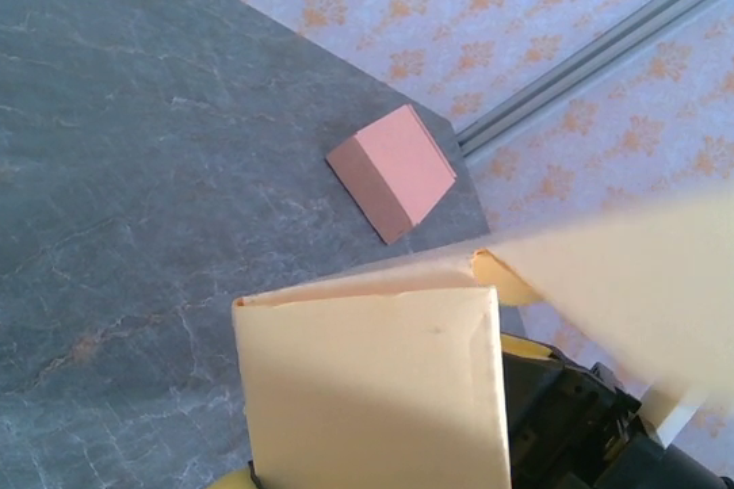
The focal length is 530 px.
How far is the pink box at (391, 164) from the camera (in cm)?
50.5
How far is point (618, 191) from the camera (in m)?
0.704
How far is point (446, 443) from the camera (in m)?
0.078
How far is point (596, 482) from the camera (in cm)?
16.9
